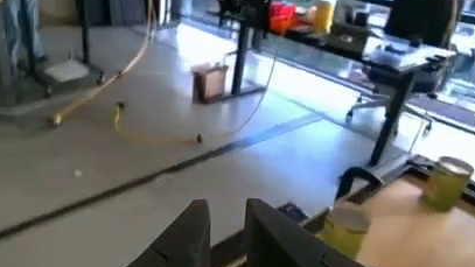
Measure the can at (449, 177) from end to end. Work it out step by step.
True span ≈ 11.2 cm
Edges: (434, 208), (458, 160)
Span in pixels = √((458 − 434)² + (208 − 160)²) = 54 px
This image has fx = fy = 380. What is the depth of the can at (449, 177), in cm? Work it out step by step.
Distance = focal length × true span / span in pixels = 380 × 11.2 / 54 = 78.8 cm
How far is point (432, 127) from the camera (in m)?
3.068
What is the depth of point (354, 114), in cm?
327.5
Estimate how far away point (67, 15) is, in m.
4.457
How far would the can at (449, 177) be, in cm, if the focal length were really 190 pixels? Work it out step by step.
Distance = focal length × true span / span in pixels = 190 × 11.2 / 54 = 39.4 cm
